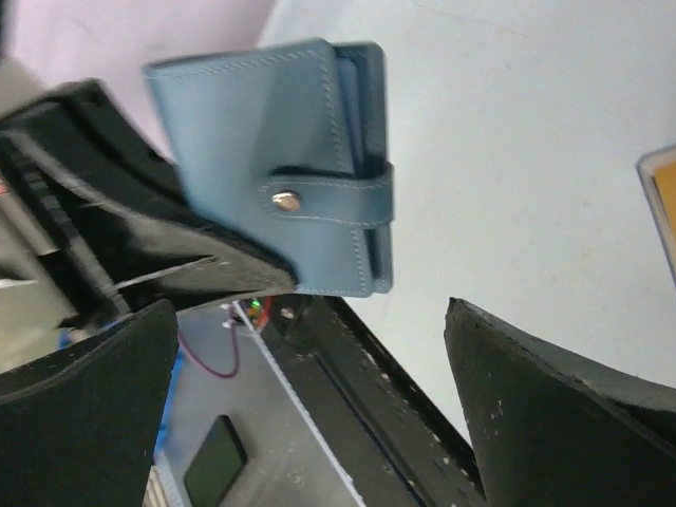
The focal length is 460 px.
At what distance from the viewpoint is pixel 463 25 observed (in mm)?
443

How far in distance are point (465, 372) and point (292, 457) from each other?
48.5cm

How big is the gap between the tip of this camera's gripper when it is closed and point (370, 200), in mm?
44

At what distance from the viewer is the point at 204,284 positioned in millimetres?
204

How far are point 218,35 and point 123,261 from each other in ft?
2.019

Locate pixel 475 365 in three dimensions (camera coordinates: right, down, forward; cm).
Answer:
(3.6, 3.0, 12.2)

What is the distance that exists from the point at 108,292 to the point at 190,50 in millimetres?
609

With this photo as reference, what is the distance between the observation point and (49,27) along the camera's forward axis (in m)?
0.569

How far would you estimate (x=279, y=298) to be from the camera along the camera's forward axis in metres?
0.591

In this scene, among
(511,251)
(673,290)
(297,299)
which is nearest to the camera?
(673,290)

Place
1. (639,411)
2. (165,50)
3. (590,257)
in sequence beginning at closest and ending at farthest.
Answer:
(639,411)
(590,257)
(165,50)

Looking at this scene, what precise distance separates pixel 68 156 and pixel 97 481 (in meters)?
0.126

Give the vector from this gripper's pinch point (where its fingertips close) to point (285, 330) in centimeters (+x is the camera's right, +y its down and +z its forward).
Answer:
(-5.9, 8.0, 43.0)

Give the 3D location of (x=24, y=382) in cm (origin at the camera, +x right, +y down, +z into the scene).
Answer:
(-5.6, 2.3, 7.7)

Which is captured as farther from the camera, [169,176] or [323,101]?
[169,176]

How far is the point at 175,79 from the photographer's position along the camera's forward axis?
15.1cm

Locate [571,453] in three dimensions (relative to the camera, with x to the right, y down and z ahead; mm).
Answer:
(40, 34, 79)

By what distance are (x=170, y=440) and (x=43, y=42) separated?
63.8 centimetres

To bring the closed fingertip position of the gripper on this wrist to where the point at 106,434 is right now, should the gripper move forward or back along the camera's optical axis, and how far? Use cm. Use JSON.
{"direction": "back", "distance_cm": 5.5}

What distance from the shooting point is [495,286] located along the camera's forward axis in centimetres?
40.1

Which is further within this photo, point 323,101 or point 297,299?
point 297,299

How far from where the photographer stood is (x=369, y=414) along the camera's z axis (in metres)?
0.480

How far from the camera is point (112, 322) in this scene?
0.661 ft

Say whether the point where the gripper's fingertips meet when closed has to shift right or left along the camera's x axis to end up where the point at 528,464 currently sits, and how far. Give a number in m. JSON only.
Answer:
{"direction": "right", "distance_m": 0.048}

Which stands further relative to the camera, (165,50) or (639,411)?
(165,50)

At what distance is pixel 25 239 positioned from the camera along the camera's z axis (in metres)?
0.177

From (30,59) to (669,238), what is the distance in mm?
724
